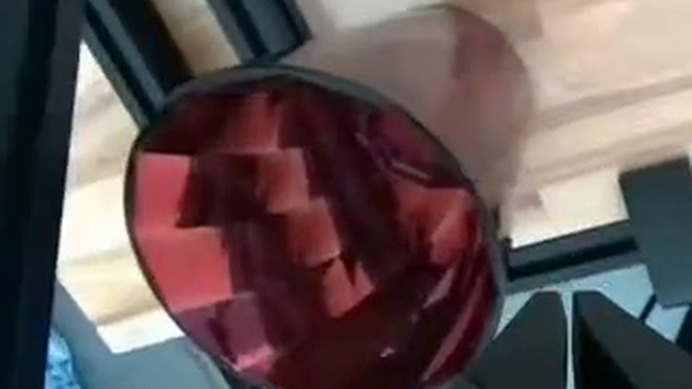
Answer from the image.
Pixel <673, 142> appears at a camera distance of 24.2 centimeters.
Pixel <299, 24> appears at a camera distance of 28.4 centimeters.
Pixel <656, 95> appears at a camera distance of 24.0 centimeters.
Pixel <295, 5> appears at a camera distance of 28.1 centimeters.
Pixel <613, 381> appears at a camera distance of 7.1 centimeters.
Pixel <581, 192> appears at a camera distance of 26.7 centimeters.
